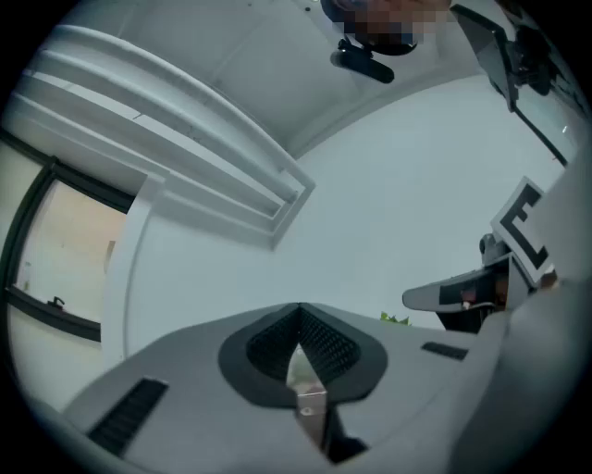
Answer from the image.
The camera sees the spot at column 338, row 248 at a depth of 32.6 in.
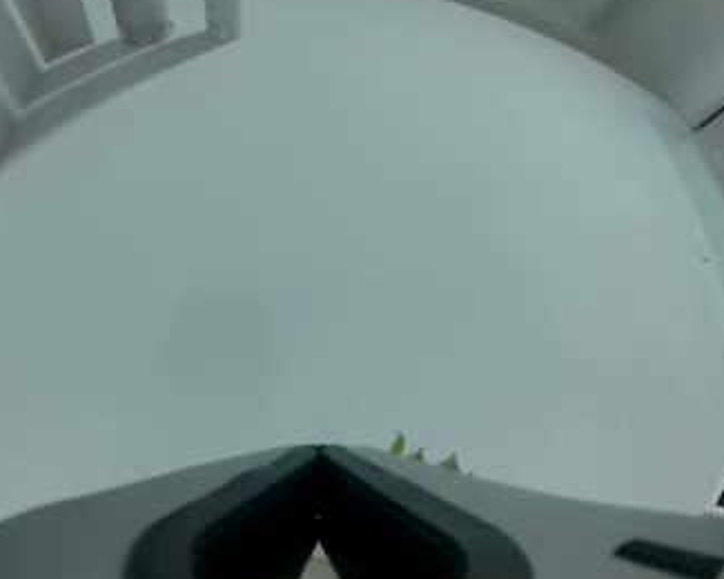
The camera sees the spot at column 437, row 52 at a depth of 36.7 in.
